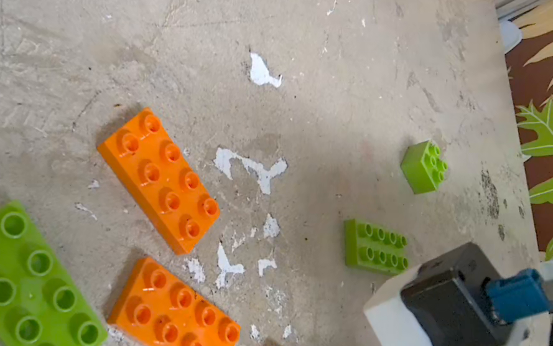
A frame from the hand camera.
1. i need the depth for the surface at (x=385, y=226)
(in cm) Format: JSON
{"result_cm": 36}
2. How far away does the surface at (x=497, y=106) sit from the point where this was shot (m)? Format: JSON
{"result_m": 0.65}
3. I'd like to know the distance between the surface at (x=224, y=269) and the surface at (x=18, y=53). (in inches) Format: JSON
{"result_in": 5}
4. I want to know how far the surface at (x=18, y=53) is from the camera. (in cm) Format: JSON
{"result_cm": 17}
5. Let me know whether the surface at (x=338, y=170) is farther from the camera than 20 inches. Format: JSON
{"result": false}
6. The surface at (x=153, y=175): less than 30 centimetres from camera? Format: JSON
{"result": true}
